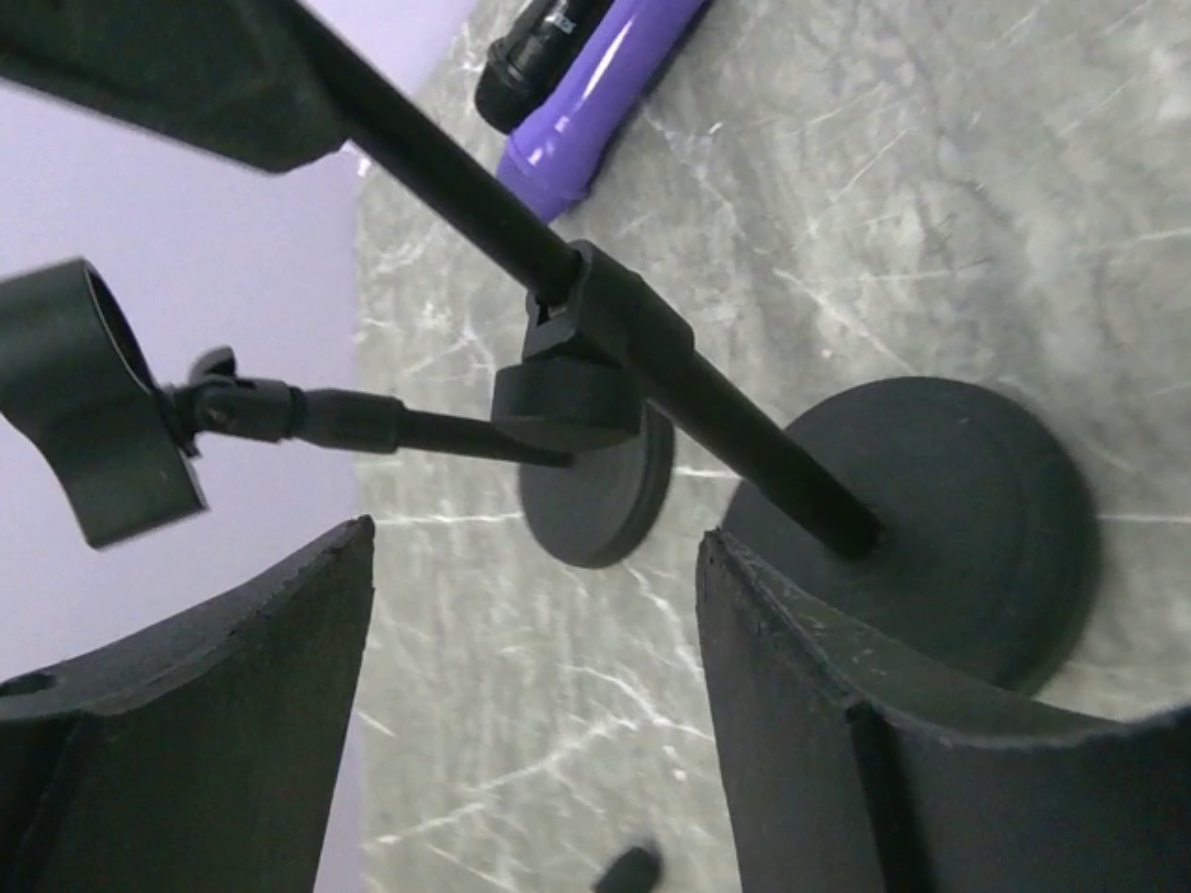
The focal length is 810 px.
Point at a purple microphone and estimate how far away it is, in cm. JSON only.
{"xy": [556, 146], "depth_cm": 40.6}
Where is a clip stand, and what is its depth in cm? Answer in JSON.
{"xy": [112, 427], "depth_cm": 27.2}
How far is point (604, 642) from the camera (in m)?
0.382
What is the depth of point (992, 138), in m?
0.254
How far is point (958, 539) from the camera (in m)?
0.218
